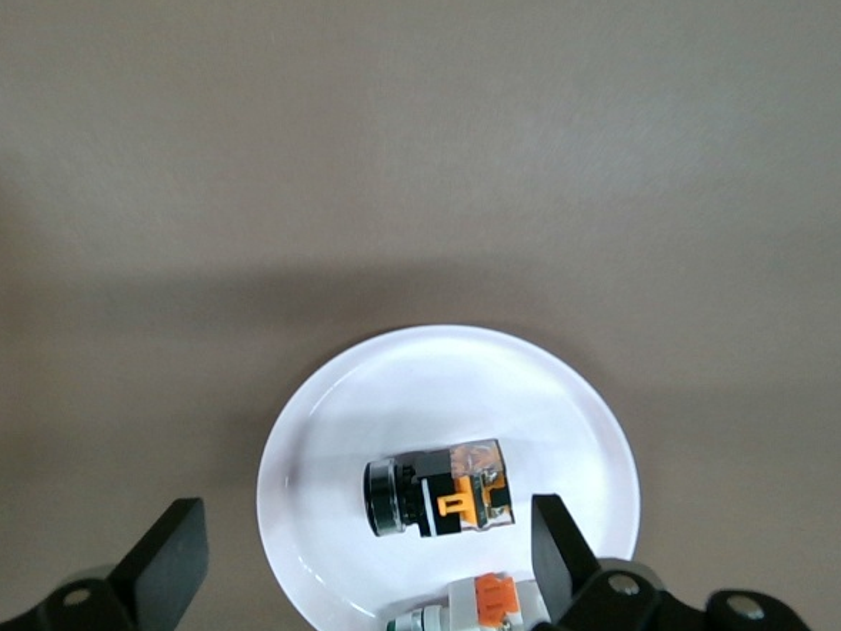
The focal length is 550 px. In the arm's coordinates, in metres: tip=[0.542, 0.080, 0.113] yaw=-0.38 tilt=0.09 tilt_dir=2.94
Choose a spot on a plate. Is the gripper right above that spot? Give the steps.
Plate: pixel (373, 403)
Going straight down, the gripper lands at: (399, 396)
Error right in the image: about -0.013 m
Error up in the image: about -0.004 m
Image right, in the arm's axes = (cos(yaw), sin(yaw)) = (cos(-0.38), sin(-0.38)) = (0.929, -0.371)
Image up, in the arm's axes = (-sin(yaw), cos(yaw)) = (0.371, 0.929)
Move = error right * image right + error up * image up = -0.013 * (0.929, -0.371) + (-0.004) * (0.371, 0.929) = (-0.014, 0.001) m
Target = tip + move = (0.542, 0.080) + (-0.014, 0.001) = (0.528, 0.081) m
Distance to move = sqrt((-0.014)^2 + 0.001^2) = 0.014 m
Lined up (within 0.02 m)? 0.014 < 0.02, so yes
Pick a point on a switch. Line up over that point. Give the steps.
Switch: pixel (437, 496)
Going straight down, the gripper lands at: (399, 396)
Error right in the image: about 0.019 m
Error up in the image: about -0.038 m
Image right, in the arm's axes = (cos(yaw), sin(yaw)) = (cos(-0.38), sin(-0.38)) = (0.929, -0.371)
Image up, in the arm's axes = (-sin(yaw), cos(yaw)) = (0.371, 0.929)
Move = error right * image right + error up * image up = 0.019 * (0.929, -0.371) + (-0.038) * (0.371, 0.929) = (0.004, -0.042) m
Target = tip + move = (0.542, 0.080) + (0.004, -0.042) = (0.546, 0.038) m
Distance to move = sqrt(0.004^2 + (-0.042)^2) = 0.042 m
Lined up before moving (within 0.02 m)? 0.042 >= 0.02, so no
